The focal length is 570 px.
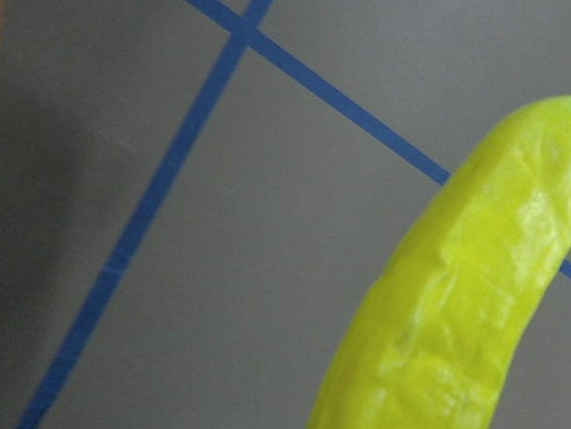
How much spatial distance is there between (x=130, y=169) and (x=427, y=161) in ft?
0.602

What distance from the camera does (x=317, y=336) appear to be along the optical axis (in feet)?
1.135

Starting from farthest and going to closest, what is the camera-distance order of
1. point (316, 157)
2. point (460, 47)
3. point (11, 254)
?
point (460, 47) → point (316, 157) → point (11, 254)

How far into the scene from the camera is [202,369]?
321mm

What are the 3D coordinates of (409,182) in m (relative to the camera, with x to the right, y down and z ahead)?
(0.080, -0.021, 0.360)

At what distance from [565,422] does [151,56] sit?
0.403 meters

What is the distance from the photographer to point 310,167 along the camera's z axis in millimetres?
333

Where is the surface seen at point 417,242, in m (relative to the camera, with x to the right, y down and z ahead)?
(0.036, 0.007, 0.152)

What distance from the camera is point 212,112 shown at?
308mm

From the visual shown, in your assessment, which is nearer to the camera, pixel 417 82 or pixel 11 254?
pixel 11 254

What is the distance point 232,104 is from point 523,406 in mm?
309

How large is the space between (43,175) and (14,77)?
0.154 ft

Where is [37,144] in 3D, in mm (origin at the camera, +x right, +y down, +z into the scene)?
(-118, -34, 278)

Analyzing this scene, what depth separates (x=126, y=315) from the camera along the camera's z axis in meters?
0.302

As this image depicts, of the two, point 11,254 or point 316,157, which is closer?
point 11,254

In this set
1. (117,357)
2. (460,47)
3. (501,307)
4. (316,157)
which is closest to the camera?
(501,307)

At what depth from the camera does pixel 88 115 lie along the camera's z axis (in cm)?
28.5

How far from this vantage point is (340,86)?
334mm

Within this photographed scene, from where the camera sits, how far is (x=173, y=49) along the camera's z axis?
0.297 metres

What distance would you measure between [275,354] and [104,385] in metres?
0.094

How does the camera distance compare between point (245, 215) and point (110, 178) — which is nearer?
point (110, 178)

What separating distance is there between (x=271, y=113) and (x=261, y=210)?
0.180 feet

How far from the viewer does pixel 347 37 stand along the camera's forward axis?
13.10 inches
